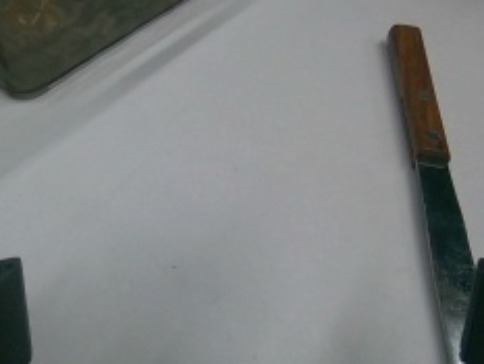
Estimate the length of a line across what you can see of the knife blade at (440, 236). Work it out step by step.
Physical span ~ 1.4 cm
Edge pixels: (426, 239), (463, 232)
Span in pixels = sqrt((463 - 426)**2 + (239 - 232)**2) = 38 px
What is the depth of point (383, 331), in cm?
14.1
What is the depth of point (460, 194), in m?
0.178
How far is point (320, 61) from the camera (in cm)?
22.9
